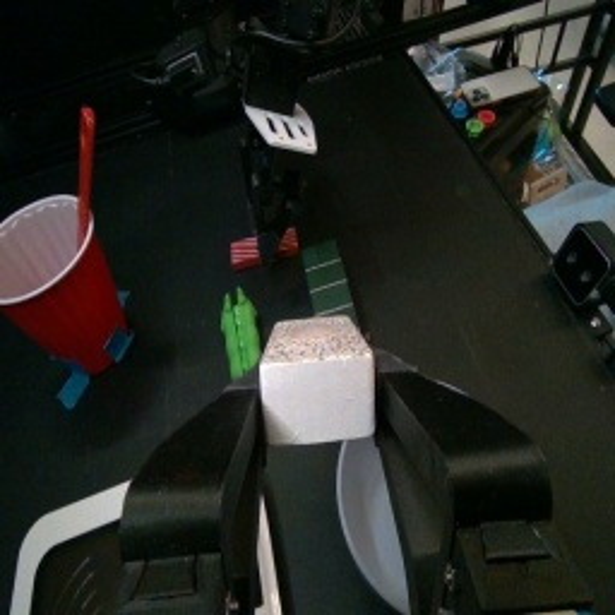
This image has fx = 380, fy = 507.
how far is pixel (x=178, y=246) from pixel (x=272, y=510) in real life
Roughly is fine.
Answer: 279 mm
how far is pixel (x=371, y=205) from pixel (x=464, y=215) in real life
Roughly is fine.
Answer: 109 mm
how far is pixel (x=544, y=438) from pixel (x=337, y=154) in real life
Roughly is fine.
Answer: 352 mm
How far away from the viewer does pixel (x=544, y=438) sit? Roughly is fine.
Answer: 308 mm
